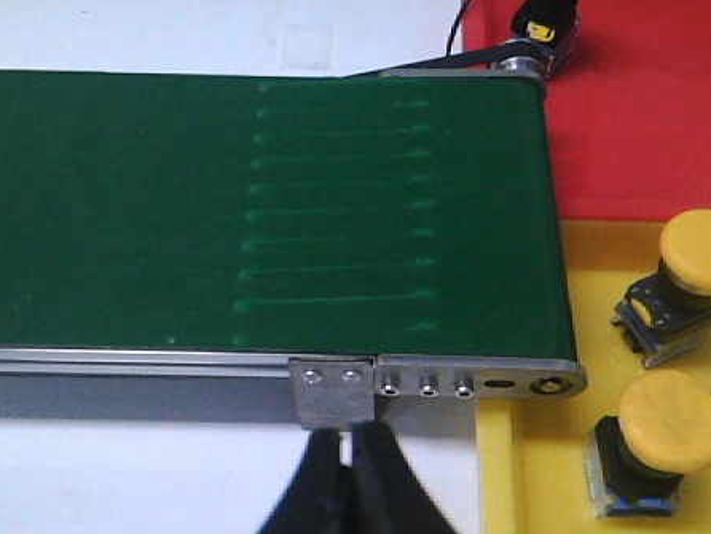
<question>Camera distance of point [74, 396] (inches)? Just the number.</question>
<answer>14.4</answer>
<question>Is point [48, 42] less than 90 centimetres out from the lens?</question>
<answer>Yep</answer>
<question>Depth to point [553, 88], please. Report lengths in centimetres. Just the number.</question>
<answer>46.7</answer>
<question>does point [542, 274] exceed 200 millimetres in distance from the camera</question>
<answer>Yep</answer>
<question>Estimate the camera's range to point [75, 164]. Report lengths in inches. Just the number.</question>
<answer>13.8</answer>
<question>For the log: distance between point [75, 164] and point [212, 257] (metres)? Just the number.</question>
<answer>0.082</answer>
